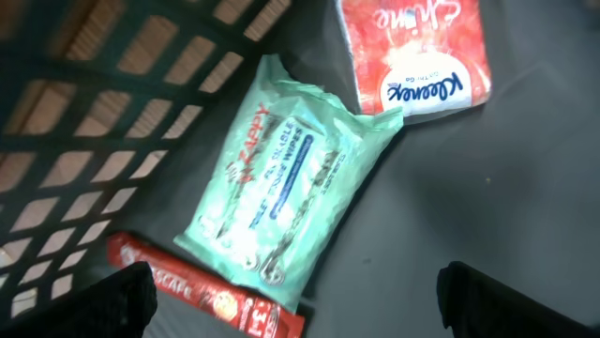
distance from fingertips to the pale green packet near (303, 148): 7 cm.
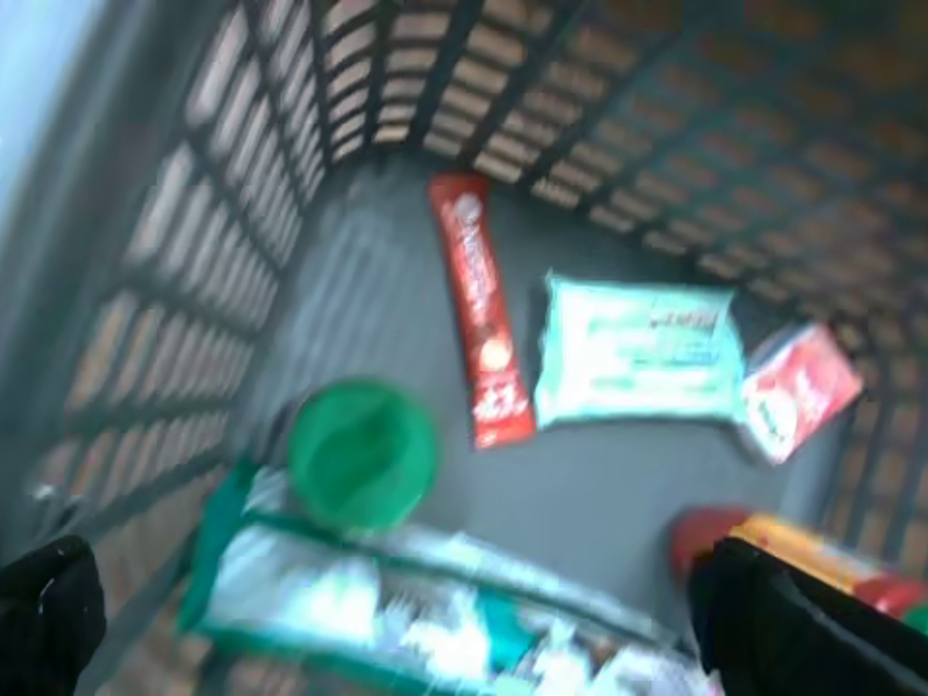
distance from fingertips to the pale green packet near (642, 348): 30 cm.
